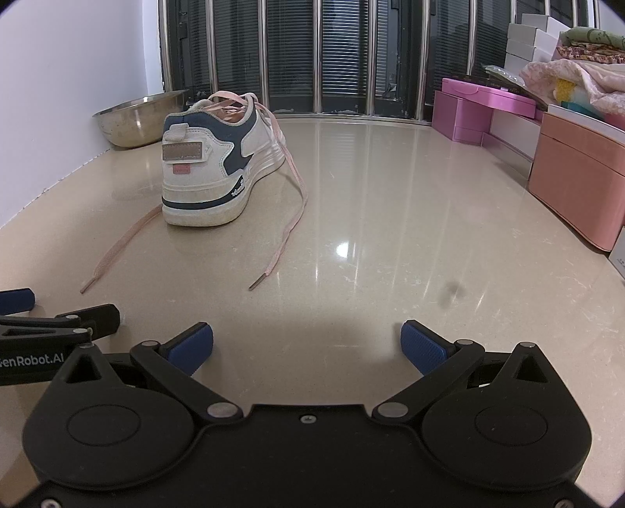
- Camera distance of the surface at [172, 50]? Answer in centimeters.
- Roughly 56.3 centimeters.
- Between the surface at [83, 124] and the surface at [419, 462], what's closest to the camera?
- I'd say the surface at [419, 462].
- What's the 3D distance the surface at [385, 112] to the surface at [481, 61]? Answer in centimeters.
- roughly 29.8 centimeters
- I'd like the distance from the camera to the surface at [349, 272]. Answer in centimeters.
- Estimated at 20.2 centimeters.
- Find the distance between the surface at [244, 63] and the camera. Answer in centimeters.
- Maybe 58.5 centimeters.
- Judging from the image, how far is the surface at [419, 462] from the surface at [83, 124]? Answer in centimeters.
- approx 74.1 centimeters
